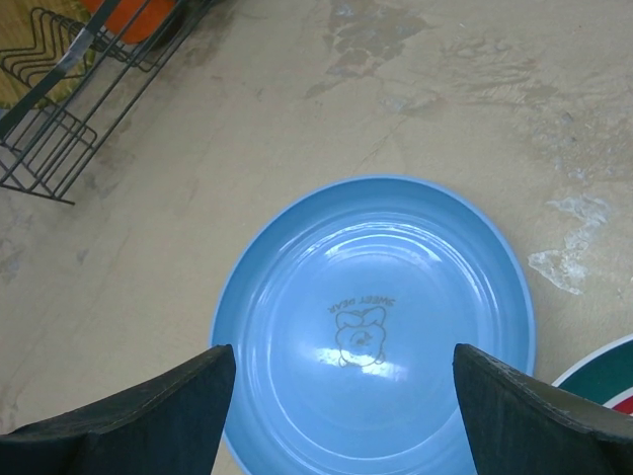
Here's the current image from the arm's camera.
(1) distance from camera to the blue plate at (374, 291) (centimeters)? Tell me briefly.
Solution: From where the picture was taken, the blue plate at (374, 291) is about 27.7 cm away.
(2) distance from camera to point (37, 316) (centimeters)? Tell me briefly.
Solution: From where the picture was taken, point (37, 316) is about 43.7 cm away.
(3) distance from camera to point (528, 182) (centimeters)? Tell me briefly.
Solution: From where the picture was taken, point (528, 182) is about 26.3 cm away.
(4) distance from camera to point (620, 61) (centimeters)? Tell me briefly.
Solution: From where the picture was taken, point (620, 61) is about 26.6 cm away.
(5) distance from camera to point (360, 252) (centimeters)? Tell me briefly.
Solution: From where the picture was taken, point (360, 252) is about 29.1 cm away.
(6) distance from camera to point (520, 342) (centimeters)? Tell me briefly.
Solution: From where the picture was taken, point (520, 342) is about 20.8 cm away.
